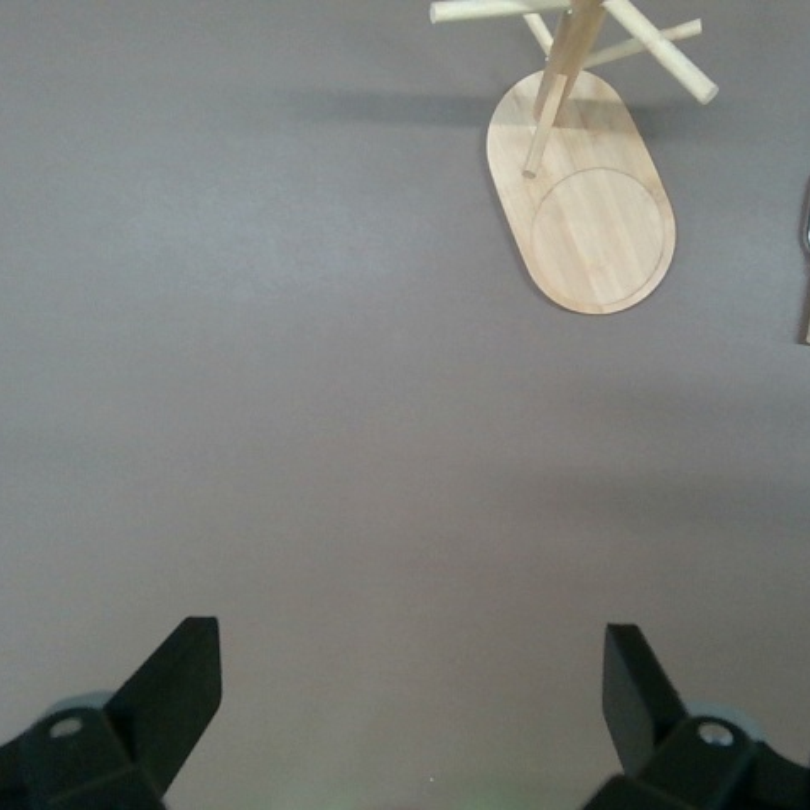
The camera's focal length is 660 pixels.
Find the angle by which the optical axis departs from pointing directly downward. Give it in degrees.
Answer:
10°
